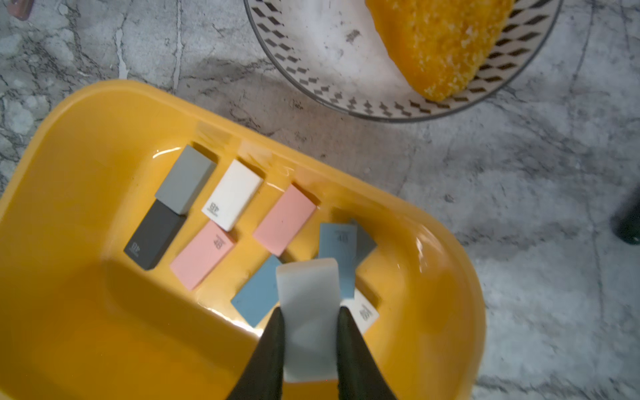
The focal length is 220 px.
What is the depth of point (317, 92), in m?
0.14
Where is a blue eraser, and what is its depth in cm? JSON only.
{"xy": [254, 300], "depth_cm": 15.7}
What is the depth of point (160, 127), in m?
0.16
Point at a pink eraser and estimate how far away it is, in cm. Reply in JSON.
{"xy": [212, 243], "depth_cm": 16.3}
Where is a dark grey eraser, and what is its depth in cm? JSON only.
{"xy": [192, 170], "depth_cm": 17.0}
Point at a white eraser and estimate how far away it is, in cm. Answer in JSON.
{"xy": [236, 188], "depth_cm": 16.4}
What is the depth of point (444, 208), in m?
0.17
